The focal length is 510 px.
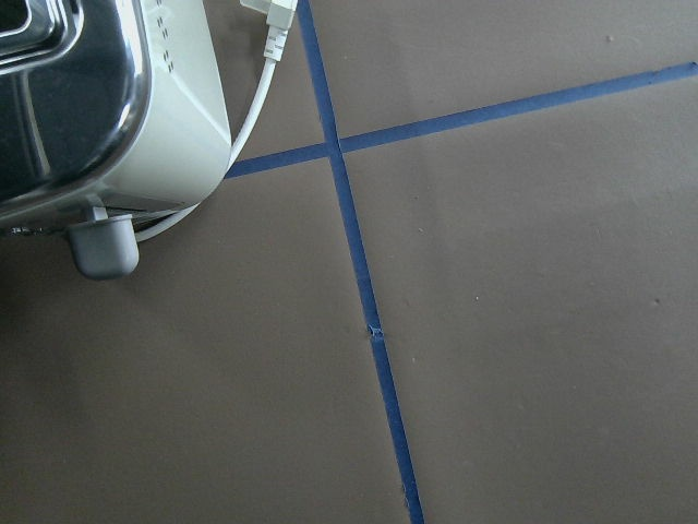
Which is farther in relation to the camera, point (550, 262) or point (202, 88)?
point (550, 262)

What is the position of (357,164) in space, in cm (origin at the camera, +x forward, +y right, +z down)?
(35.4, 0.5, -7.0)

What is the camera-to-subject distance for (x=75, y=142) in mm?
171

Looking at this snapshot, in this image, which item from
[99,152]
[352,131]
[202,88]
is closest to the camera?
[99,152]

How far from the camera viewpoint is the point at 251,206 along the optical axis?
35.4 centimetres

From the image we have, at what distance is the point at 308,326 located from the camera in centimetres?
36.1

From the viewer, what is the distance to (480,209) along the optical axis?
360 mm

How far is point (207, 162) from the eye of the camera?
278 mm

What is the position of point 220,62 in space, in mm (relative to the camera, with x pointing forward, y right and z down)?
(345, -88, -138)

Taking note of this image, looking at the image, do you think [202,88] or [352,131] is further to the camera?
[352,131]

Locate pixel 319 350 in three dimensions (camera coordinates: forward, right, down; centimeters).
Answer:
(36.2, -2.2, 6.1)

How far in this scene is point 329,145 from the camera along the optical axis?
1.159 feet

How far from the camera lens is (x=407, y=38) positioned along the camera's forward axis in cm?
35.0

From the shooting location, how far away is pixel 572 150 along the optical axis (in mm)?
360

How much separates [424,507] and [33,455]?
283mm

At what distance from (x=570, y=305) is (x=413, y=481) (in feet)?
0.564

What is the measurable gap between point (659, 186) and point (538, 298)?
11.9cm

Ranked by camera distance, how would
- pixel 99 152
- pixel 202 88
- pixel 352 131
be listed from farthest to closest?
pixel 352 131, pixel 202 88, pixel 99 152

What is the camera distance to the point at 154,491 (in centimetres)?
36.4

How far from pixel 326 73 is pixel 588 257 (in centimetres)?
22.7

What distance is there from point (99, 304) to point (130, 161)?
203mm

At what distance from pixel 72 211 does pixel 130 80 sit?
67 millimetres
